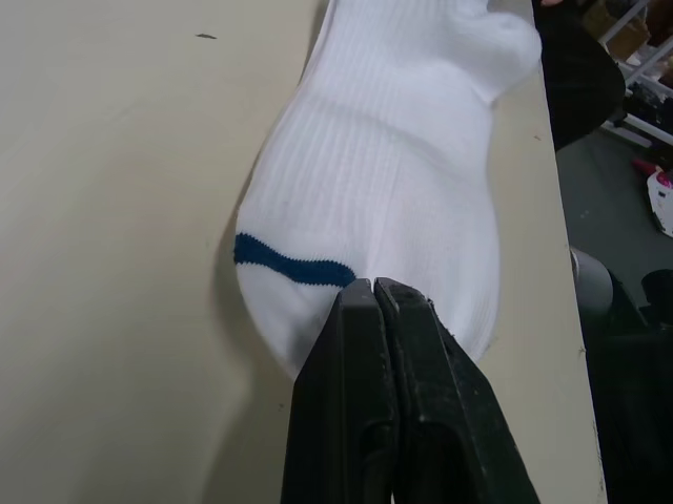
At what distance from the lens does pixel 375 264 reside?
0.111 meters

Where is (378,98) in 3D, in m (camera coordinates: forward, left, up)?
(0.155, -0.016, 0.057)

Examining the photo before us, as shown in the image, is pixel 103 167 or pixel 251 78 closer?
pixel 103 167

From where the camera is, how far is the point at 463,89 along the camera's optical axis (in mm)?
178

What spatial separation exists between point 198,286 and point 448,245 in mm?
73

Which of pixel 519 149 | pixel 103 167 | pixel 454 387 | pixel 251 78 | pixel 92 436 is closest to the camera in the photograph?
pixel 454 387

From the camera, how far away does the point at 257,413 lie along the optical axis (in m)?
0.095

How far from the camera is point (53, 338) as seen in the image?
0.300 feet

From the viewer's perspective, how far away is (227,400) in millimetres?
95

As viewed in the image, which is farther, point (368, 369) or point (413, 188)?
point (413, 188)

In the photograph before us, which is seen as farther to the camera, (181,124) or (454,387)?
(181,124)

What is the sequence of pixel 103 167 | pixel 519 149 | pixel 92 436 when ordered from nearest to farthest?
pixel 92 436, pixel 103 167, pixel 519 149

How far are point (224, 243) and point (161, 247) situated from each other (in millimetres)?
16

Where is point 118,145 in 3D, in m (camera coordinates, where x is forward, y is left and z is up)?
(0.122, 0.065, 0.031)

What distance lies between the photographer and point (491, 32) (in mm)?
175

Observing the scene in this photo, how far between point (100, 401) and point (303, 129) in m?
0.092

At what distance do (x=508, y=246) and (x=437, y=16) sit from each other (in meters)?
0.099

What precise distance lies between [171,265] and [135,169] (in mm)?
34

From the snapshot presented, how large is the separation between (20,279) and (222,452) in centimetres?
6.2

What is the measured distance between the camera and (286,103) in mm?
151

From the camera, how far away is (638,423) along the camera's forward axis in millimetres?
240

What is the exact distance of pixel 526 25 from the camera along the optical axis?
0.186 m

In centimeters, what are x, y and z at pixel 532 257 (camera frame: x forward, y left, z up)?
(15.2, -7.3, -0.3)
